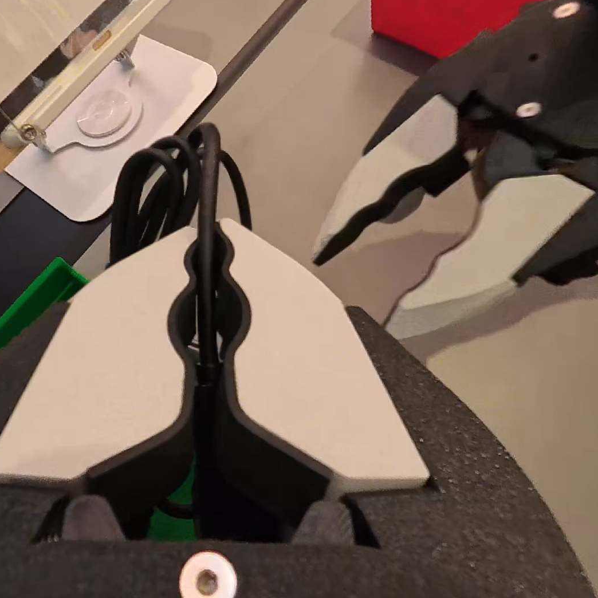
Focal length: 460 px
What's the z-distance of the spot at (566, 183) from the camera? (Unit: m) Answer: 0.188 metres.
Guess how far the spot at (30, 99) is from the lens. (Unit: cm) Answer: 29.0 centimetres.
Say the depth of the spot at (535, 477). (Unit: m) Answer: 0.346 metres.
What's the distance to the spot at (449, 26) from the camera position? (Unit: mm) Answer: 418 millimetres.
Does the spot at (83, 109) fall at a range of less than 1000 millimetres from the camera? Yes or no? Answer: Yes.
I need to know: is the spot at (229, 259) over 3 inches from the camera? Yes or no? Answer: Yes.
